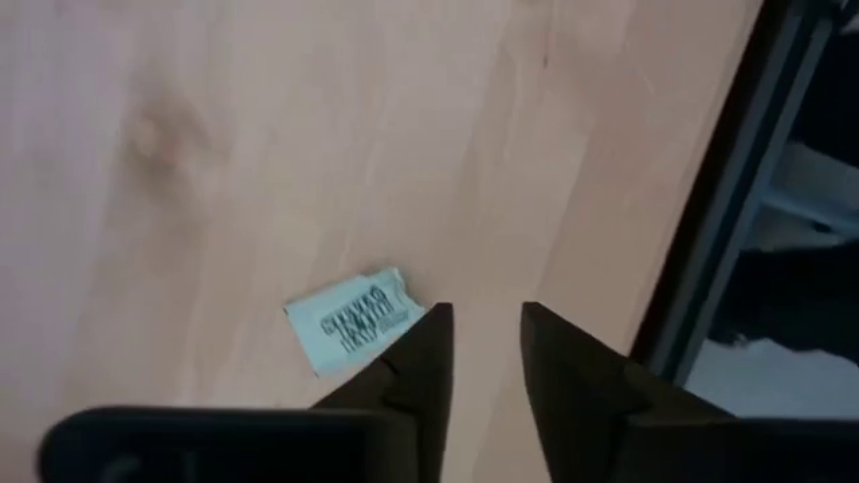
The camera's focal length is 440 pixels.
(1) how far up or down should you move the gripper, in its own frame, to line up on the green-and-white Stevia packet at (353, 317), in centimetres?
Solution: down 3.8 cm
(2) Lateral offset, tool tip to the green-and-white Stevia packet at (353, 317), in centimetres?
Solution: left 4.5 cm
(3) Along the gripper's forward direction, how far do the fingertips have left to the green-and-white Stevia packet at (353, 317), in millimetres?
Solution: 70 mm
